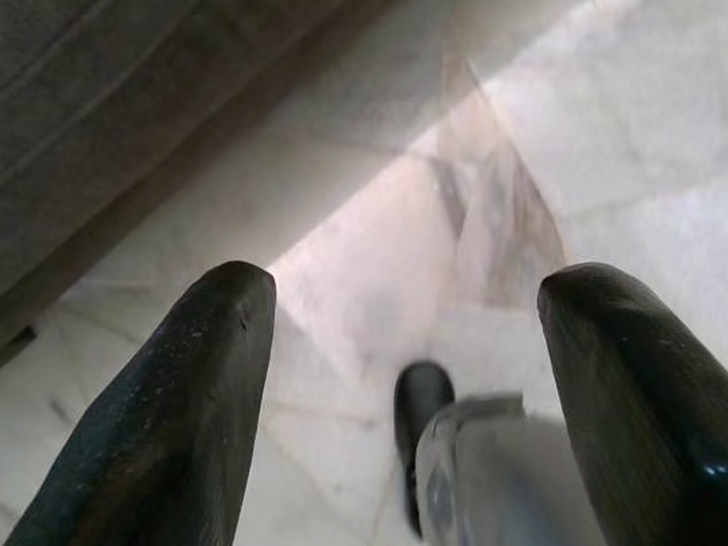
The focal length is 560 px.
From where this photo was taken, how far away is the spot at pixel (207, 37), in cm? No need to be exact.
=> 33 centimetres
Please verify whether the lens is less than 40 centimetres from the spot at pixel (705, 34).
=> nope
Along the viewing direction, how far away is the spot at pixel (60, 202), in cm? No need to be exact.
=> 36 centimetres
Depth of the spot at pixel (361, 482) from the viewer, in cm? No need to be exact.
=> 64 centimetres
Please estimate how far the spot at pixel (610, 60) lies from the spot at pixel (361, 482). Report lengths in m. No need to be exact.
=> 0.58 metres
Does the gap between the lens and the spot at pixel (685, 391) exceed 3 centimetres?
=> yep
